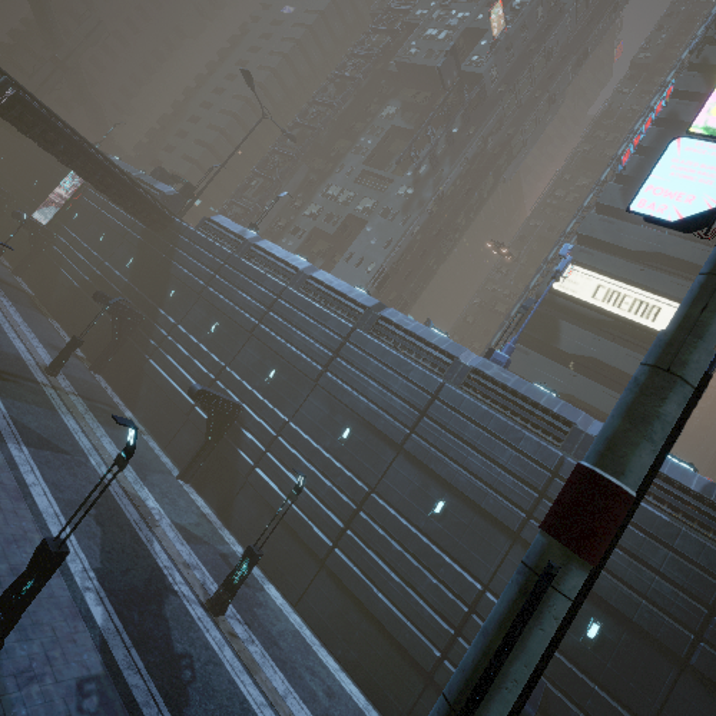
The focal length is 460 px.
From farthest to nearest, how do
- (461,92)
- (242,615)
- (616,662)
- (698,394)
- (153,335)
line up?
1. (461,92)
2. (153,335)
3. (242,615)
4. (616,662)
5. (698,394)

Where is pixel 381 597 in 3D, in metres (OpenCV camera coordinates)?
(1.01, 9.64, 19.44)

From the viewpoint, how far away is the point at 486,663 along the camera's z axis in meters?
6.27

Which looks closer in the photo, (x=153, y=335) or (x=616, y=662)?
(x=616, y=662)

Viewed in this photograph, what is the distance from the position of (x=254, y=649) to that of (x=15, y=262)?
43696 millimetres

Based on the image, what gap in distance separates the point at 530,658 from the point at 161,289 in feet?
108

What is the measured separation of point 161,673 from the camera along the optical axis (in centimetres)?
1337

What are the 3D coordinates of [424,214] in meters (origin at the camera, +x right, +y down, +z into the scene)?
(6.78, -14.65, 44.96)

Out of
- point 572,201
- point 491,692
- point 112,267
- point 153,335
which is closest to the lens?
point 491,692

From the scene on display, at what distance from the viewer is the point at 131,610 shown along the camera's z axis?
48.3 ft

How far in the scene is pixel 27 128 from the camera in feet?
89.0

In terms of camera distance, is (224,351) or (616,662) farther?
(224,351)

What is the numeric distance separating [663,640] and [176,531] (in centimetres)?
1844

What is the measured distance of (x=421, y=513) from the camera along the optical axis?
20113 mm

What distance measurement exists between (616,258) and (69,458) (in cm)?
3466

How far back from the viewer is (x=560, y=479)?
18.3 metres

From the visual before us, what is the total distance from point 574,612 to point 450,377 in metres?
15.4

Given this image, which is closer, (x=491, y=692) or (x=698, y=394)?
(x=491, y=692)

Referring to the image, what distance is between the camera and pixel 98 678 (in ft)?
39.5

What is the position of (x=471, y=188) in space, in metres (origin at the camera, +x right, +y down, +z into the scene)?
(12.96, -19.35, 50.02)

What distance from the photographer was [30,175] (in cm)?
5020

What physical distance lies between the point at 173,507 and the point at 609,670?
60.3 ft

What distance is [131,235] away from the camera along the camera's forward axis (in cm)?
3714
